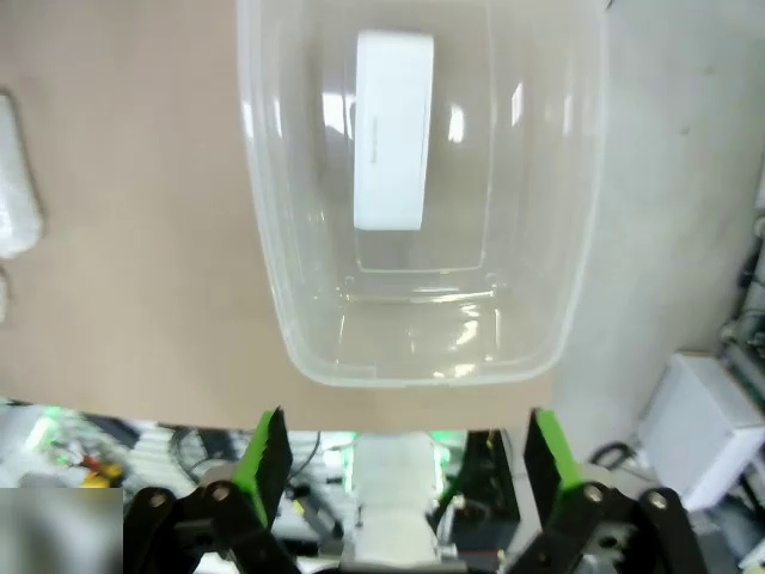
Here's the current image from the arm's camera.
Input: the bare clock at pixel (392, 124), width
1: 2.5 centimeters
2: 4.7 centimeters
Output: 2: 4.7 centimeters
